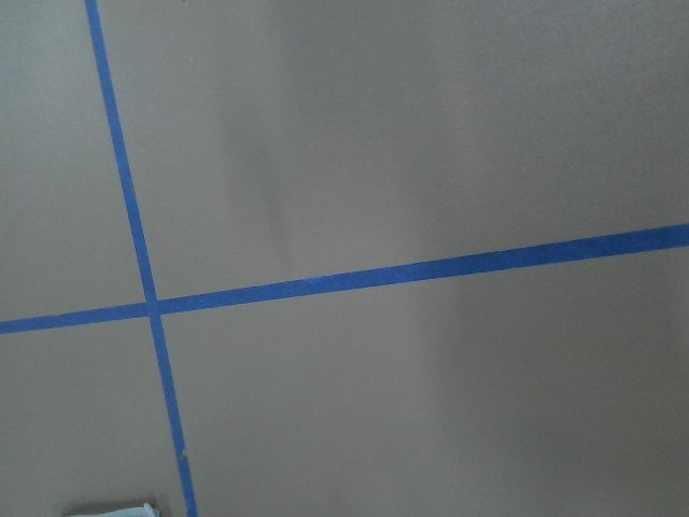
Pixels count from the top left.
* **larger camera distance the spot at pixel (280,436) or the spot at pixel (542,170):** spot at pixel (280,436)
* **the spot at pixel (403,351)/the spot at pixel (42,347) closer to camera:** spot at pixel (403,351)
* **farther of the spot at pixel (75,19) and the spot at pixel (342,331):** spot at pixel (75,19)
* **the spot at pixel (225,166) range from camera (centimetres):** 31.0
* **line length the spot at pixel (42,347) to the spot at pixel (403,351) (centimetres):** 29.2
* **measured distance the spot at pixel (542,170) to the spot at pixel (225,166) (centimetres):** 18.4
